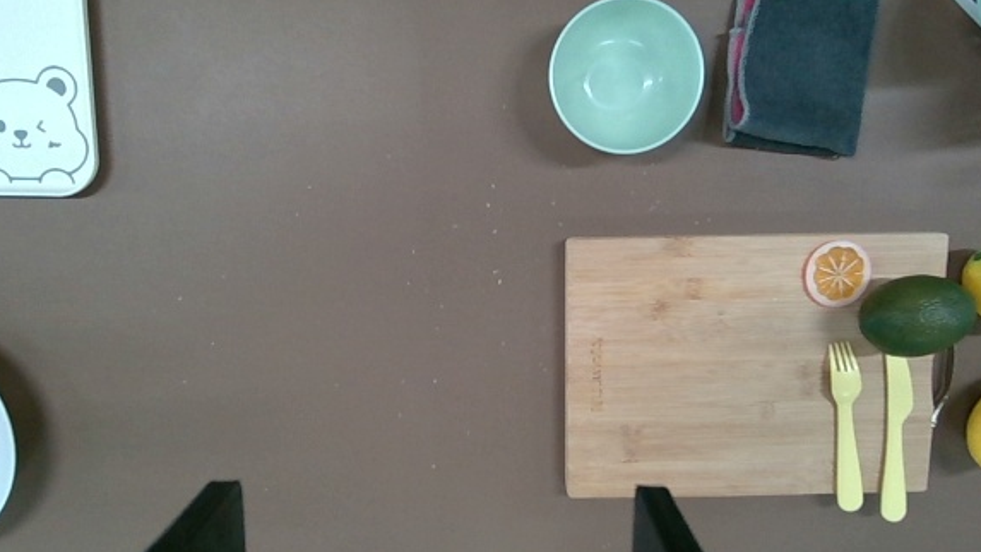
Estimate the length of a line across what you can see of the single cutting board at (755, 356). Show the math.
Physical size ≈ 23.7 cm
Edge pixels: (754, 235), (758, 494)
Size in the image = √((758 − 754)² + (494 − 235)²) = 259 px
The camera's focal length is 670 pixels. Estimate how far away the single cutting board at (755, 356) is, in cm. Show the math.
Distance = focal length × physical size ÷ size in the image = 670 × 23.7 ÷ 259 = 61.3 cm
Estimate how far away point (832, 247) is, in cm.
56.2
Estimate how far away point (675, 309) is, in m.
0.575
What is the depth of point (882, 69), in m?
0.558
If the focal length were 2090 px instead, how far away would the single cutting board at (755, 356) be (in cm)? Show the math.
Distance = focal length × physical size ÷ size in the image = 2090 × 23.7 ÷ 259 = 191.2 cm
